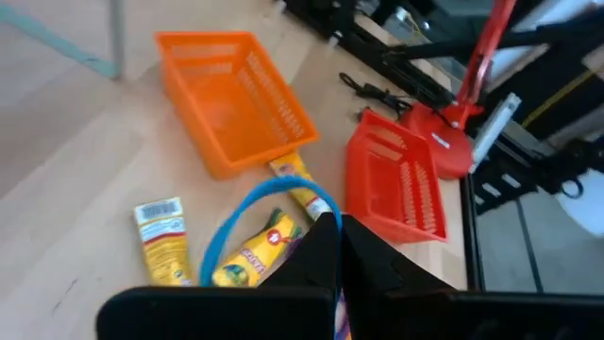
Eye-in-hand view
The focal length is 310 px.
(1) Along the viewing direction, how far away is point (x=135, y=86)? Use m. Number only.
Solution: 0.342
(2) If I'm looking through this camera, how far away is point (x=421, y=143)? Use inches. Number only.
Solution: 18.7
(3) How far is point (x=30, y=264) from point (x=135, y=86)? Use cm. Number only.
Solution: 20.8
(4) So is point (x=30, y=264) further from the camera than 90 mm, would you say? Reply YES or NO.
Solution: YES
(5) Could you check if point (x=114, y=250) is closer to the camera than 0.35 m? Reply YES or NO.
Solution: YES
